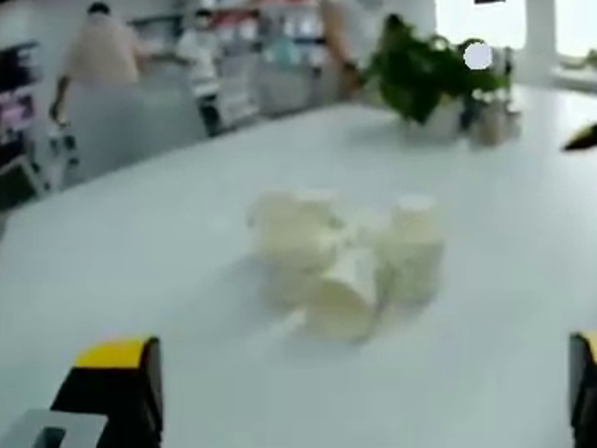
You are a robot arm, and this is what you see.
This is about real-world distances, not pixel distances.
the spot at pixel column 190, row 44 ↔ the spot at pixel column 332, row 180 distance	435.7 cm
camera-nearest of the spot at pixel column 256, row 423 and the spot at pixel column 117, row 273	the spot at pixel column 256, row 423
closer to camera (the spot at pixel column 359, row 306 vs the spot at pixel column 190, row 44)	the spot at pixel column 359, row 306
